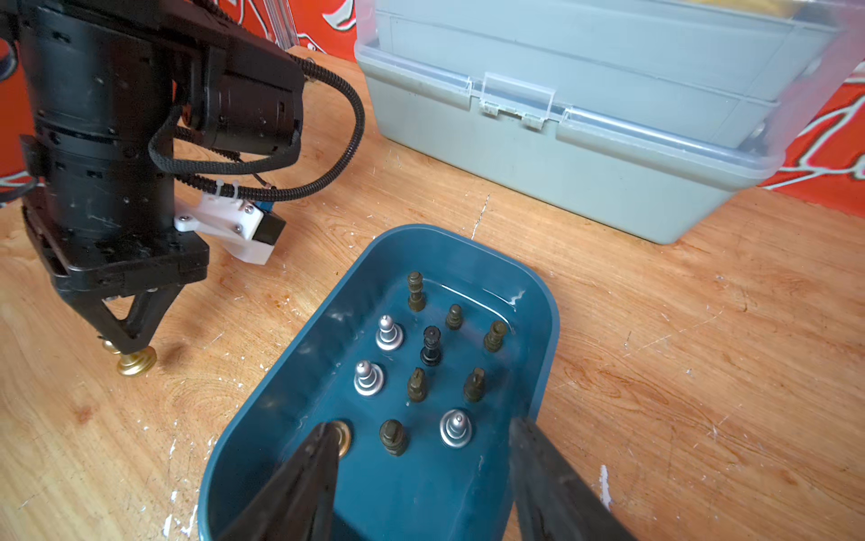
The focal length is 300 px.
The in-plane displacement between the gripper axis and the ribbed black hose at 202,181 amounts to 6 inches left and 2 inches up.
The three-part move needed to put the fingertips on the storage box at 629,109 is 7 inches right, 3 inches up and 9 inches forward.
